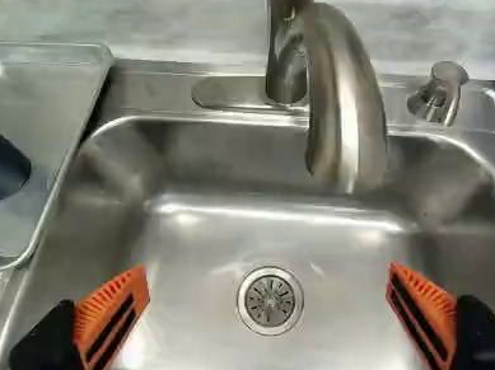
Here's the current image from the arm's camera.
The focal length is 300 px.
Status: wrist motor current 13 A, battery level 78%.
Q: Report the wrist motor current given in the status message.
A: 13 A
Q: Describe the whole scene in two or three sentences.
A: The camera looks down into an empty stainless steel sink with a brushed metal faucet arching over it and a round drain in its floor. A grey tray holding a dark object sits to the left, and a small metal dispenser-like fixture is on the rim at the right. Two orange and black gripper fingers reach in from the lower corners.
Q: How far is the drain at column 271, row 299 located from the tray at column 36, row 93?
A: 19.0 inches
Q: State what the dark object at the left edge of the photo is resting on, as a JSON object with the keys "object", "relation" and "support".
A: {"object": "dark object", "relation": "on", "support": "grey tray"}
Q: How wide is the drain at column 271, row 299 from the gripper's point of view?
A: 4.5 inches
